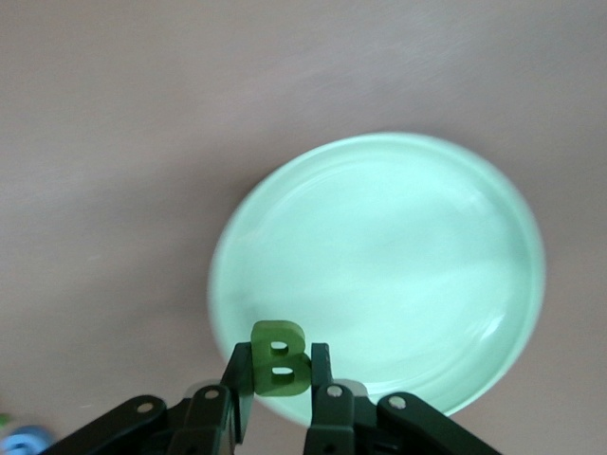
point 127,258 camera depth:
9.5 in
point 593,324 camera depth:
10.0 in
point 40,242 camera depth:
9.3 in
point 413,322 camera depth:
9.8 in
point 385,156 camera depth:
8.4 in
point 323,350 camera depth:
5.8 in
